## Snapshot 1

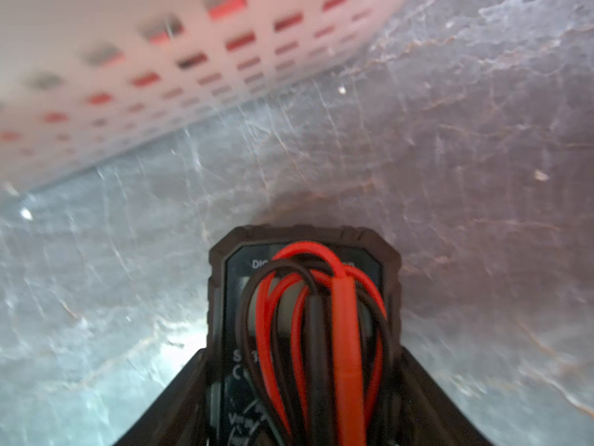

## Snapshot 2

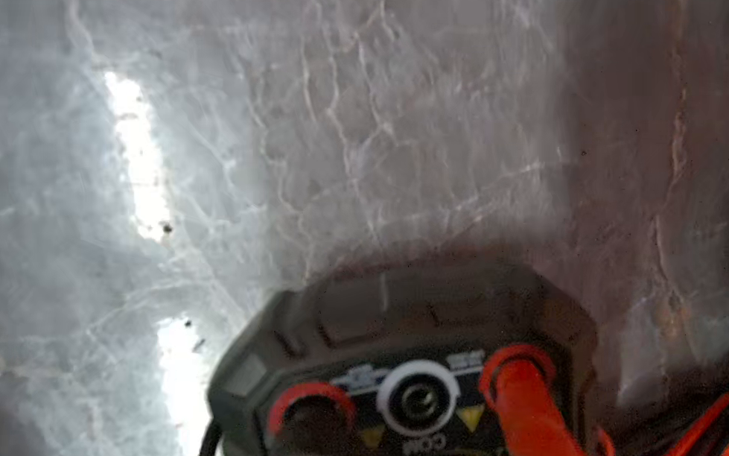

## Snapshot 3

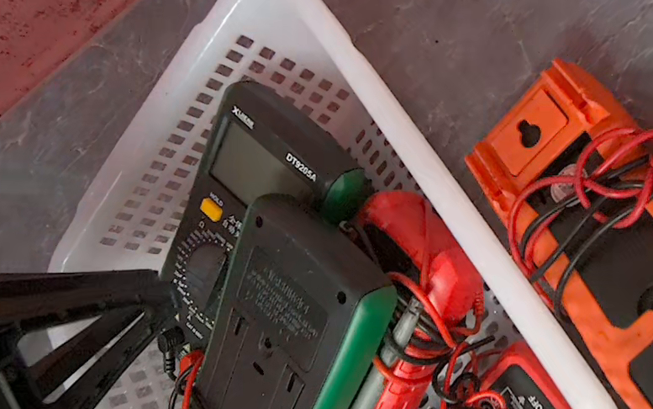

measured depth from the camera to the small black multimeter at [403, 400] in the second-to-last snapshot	0.09m
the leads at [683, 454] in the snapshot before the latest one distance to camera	0.11m
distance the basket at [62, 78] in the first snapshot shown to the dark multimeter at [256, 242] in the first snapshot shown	0.06m
